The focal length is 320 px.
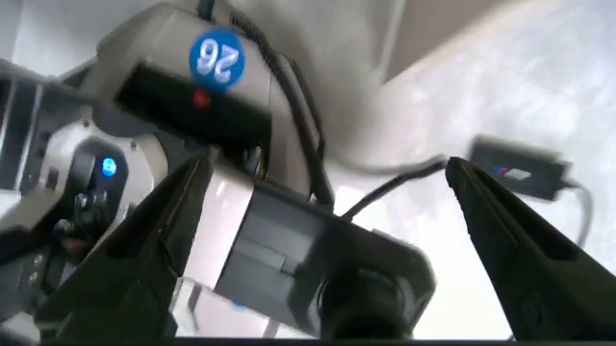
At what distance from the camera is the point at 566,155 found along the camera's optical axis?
692mm

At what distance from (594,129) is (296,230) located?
720 millimetres

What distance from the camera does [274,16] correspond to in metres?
0.73

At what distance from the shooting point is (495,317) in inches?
32.28

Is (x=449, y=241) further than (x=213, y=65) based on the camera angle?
Yes

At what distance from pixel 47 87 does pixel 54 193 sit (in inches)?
4.89

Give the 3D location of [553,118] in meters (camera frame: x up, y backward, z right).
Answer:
(0.118, -0.678, 0.533)

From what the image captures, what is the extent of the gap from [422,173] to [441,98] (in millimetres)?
178

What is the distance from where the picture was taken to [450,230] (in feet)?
2.53

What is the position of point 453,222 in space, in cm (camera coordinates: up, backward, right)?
(-12.1, -76.5, 35.5)

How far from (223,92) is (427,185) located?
0.51m

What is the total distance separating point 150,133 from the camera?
359 mm

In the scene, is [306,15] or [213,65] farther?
[306,15]

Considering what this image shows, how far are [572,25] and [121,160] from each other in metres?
0.84

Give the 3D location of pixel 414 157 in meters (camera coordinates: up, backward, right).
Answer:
(0.038, -0.758, 0.256)

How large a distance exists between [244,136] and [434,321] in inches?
28.27

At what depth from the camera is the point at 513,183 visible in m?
0.70

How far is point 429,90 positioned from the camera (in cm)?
71.3

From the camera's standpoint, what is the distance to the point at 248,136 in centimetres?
54.7

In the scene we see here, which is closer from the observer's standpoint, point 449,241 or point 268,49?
point 268,49

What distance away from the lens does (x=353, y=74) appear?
0.75 meters
